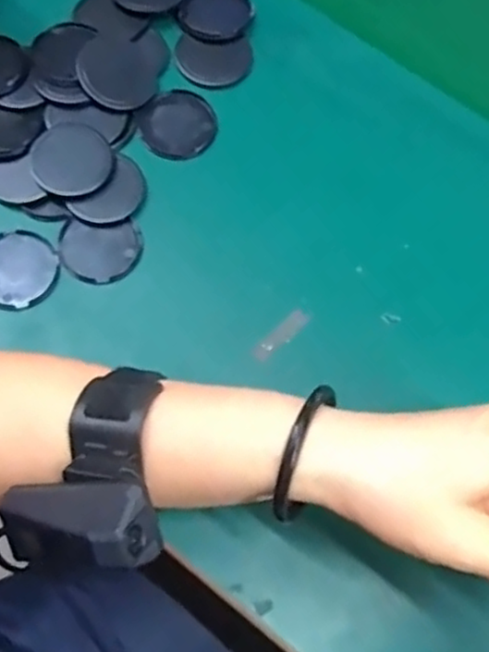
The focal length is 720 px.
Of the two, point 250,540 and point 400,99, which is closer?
point 250,540

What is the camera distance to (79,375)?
332 mm

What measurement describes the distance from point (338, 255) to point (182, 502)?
0.667 ft

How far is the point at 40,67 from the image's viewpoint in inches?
18.36

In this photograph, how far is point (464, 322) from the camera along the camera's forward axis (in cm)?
44.6

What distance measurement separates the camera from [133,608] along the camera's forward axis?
0.519 m

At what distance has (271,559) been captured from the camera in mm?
384

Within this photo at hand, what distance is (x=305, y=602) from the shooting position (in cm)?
37.9

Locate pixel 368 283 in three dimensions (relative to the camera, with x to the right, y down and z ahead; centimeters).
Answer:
(7.6, -2.6, 44.8)

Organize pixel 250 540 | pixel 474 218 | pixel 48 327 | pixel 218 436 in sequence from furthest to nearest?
pixel 474 218, pixel 48 327, pixel 250 540, pixel 218 436

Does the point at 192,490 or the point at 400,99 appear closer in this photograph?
the point at 192,490

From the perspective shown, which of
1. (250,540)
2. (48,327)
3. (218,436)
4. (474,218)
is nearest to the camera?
(218,436)

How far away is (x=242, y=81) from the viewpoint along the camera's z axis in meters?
0.488

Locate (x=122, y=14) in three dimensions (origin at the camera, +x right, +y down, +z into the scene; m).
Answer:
(-0.083, -0.212, 0.491)

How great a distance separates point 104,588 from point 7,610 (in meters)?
0.070

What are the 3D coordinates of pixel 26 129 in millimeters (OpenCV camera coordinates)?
(-140, -125, 456)

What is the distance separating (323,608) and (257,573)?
39 mm

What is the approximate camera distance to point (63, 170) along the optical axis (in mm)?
446

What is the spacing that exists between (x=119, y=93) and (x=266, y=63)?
10.2 cm

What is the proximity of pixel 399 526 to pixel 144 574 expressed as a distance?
1.015 feet

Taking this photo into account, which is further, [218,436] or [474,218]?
[474,218]

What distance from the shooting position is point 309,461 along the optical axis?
286 mm

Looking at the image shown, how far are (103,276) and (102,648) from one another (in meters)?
0.268
